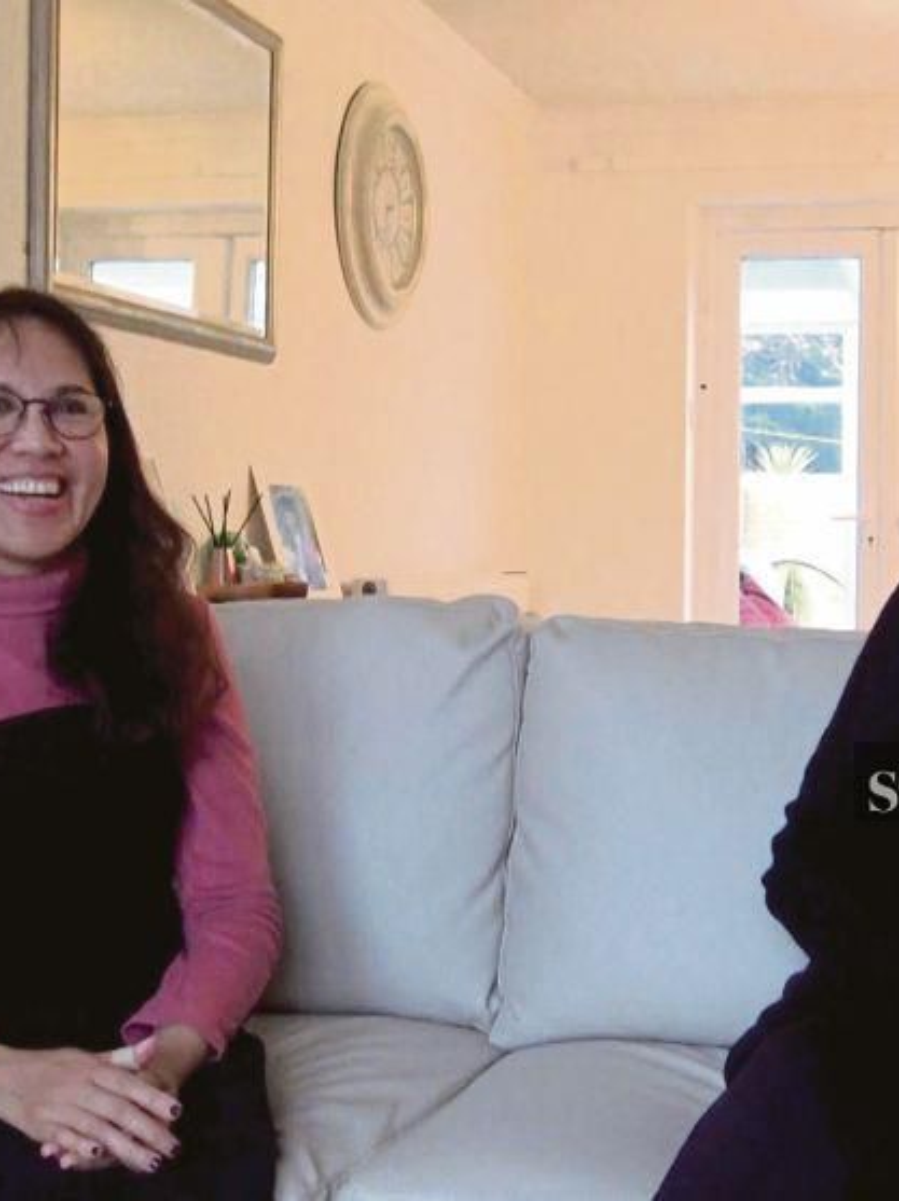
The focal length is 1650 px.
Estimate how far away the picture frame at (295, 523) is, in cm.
388.3
